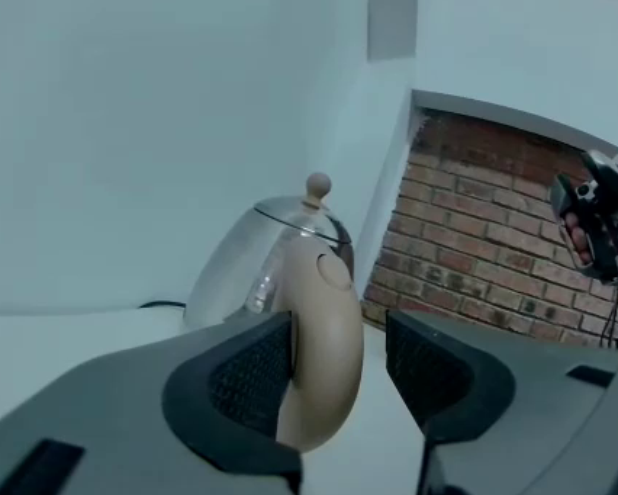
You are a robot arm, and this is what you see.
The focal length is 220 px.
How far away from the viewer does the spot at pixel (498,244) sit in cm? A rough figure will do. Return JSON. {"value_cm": 51}
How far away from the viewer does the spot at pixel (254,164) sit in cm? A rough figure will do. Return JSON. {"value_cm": 34}
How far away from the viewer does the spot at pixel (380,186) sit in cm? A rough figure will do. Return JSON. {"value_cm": 52}
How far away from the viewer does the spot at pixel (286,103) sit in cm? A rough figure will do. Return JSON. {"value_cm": 34}
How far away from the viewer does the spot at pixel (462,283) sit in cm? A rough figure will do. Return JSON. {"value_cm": 55}
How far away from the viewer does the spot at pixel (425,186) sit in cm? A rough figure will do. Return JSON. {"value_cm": 60}
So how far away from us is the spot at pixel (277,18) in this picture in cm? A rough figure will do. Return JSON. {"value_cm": 23}
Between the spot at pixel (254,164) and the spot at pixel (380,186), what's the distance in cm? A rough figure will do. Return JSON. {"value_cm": 32}
